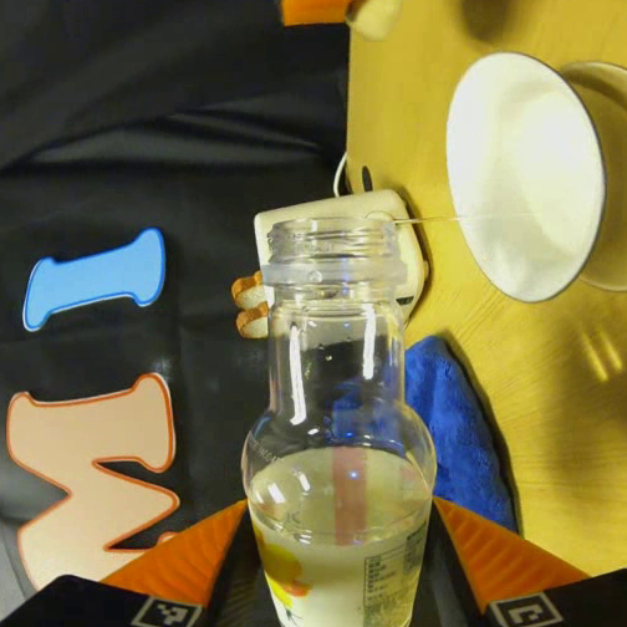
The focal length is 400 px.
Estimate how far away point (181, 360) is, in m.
0.506
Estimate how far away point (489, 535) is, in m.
0.105
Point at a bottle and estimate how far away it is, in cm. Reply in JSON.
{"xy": [340, 459], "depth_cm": 10.0}
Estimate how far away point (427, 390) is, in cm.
34.5
